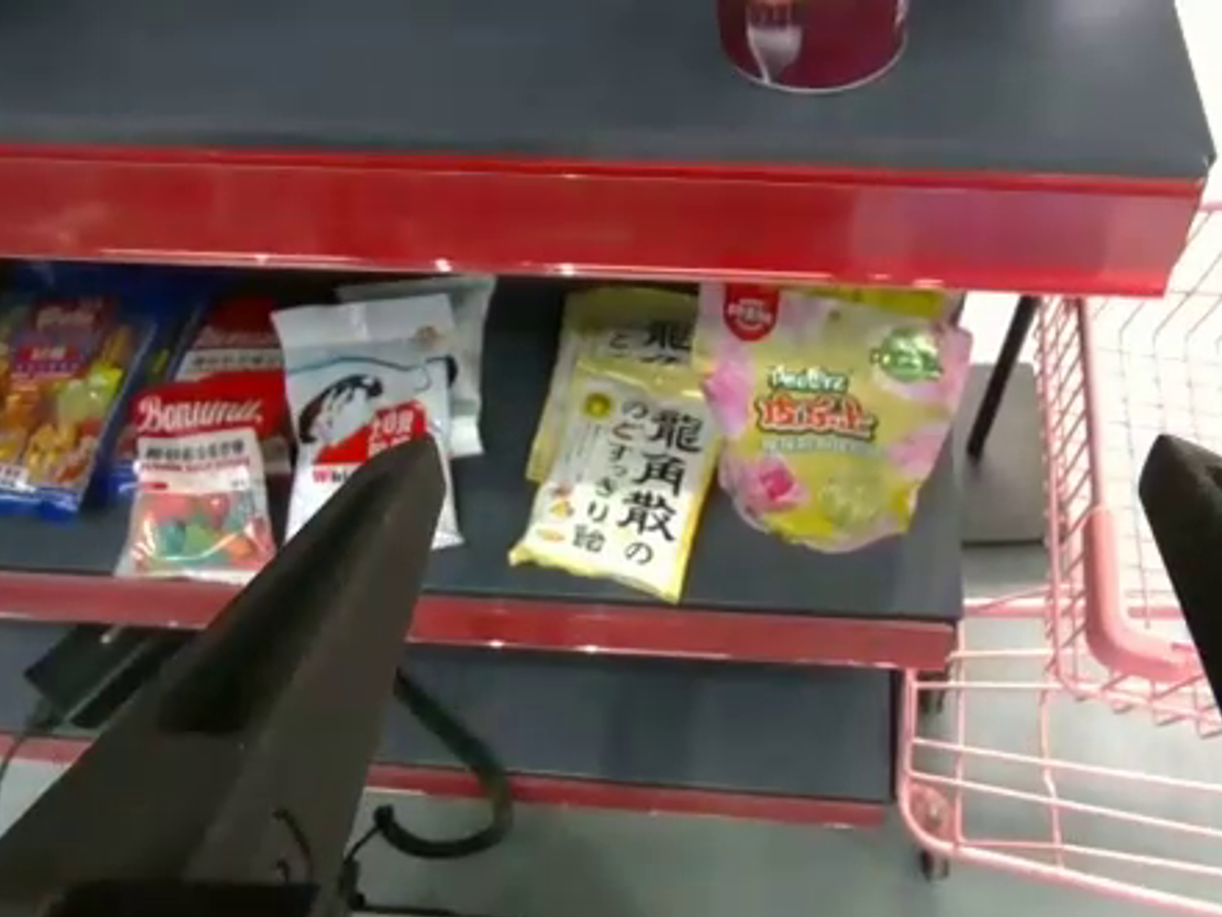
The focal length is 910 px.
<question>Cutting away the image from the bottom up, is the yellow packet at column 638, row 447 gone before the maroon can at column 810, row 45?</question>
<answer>Yes.</answer>
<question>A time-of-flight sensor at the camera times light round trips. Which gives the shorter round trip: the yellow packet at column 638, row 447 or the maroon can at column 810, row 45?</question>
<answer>The maroon can.</answer>
